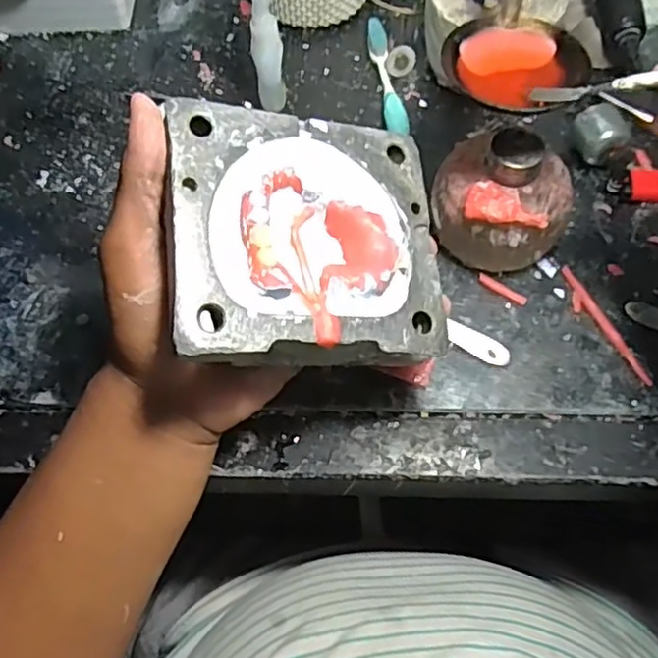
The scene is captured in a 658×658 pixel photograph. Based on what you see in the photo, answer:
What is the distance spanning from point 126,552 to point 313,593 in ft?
0.37

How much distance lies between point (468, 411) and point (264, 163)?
0.551 feet

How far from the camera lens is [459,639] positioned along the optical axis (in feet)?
1.07

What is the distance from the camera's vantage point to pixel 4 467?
0.34 meters

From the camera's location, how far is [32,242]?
40.5cm

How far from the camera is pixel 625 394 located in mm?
359

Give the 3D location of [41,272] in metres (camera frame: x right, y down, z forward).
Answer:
(-0.172, -0.034, 0.395)

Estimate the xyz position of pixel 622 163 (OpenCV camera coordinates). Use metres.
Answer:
(0.187, -0.106, 0.428)

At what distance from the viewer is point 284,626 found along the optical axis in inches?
13.79

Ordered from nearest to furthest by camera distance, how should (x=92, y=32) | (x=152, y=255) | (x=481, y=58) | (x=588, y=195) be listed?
(x=152, y=255)
(x=481, y=58)
(x=588, y=195)
(x=92, y=32)

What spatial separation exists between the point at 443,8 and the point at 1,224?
30.7 cm

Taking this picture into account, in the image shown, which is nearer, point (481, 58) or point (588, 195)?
point (481, 58)

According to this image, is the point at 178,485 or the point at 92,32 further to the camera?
the point at 92,32

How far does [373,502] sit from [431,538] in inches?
1.68

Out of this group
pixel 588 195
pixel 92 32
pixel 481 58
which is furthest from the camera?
pixel 92 32

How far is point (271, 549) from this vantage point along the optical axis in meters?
0.44

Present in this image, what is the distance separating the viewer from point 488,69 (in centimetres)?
33.5

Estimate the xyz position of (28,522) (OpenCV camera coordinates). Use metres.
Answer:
(-0.134, 0.086, 0.301)

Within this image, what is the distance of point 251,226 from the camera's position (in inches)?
11.33

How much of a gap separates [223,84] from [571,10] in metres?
0.26

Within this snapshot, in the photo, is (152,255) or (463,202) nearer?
(152,255)

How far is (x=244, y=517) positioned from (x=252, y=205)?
236mm

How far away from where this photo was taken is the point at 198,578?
1.489ft
